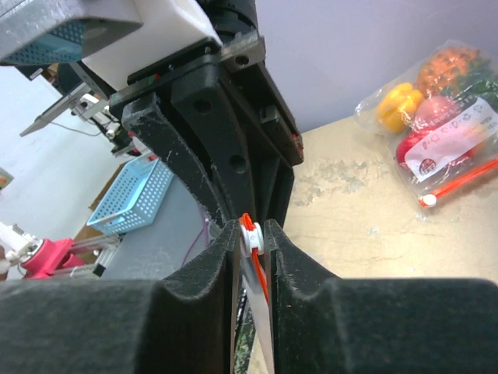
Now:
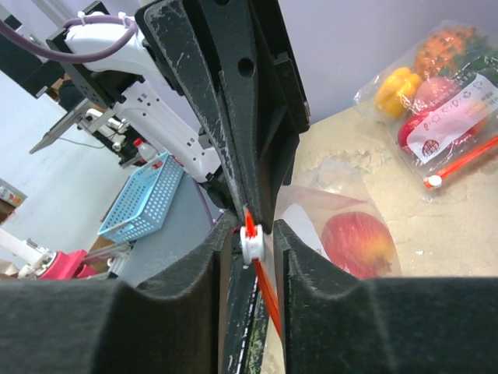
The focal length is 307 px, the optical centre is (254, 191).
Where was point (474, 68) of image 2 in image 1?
[475, 92]
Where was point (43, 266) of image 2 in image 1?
[29, 253]
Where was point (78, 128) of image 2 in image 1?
[72, 113]
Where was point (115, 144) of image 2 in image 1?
[109, 132]
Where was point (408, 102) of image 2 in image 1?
[408, 119]
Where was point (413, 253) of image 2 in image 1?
[404, 270]
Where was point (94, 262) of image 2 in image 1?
[81, 252]
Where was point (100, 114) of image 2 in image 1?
[96, 101]
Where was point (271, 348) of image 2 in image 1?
[257, 354]
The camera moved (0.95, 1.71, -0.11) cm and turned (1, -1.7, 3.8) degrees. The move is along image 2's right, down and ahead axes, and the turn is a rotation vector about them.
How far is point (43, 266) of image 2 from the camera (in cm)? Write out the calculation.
Same point in image 1: (29, 253)
Lens distortion: small
Without the rotation = (29, 253) rotated by (-1, 1.7, -3.8) degrees = (46, 272)
Disparity in y = 272 − 266 = 6 px, too small to triangulate
Estimated depth ≈ 98.1 cm
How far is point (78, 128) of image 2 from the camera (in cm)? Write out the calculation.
Same point in image 1: (72, 113)
Lens distortion: small
Without the rotation = (72, 113) rotated by (-1, 1.7, -3.8) degrees = (80, 132)
Disparity in y = 132 − 128 = 4 px, too small to triangulate
Estimated depth ≈ 131.3 cm
